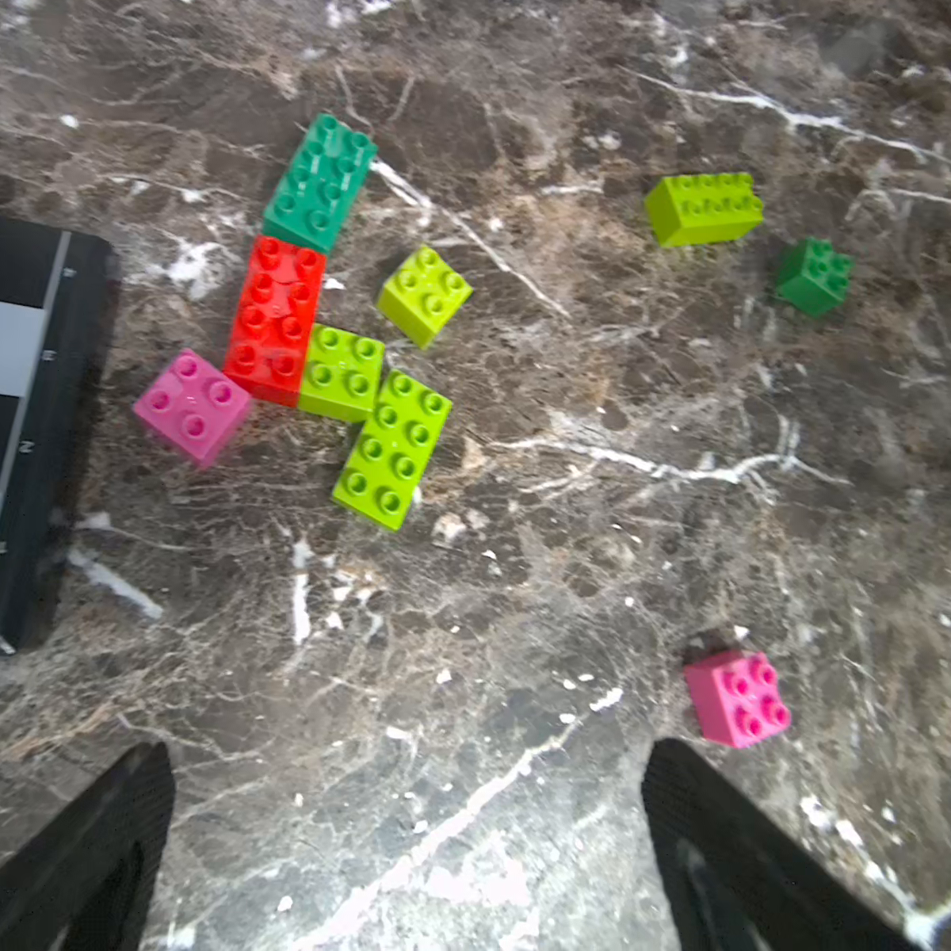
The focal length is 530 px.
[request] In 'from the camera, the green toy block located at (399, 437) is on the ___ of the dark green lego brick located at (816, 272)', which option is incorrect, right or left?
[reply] right
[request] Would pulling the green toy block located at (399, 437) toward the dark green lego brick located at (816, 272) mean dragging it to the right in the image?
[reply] yes
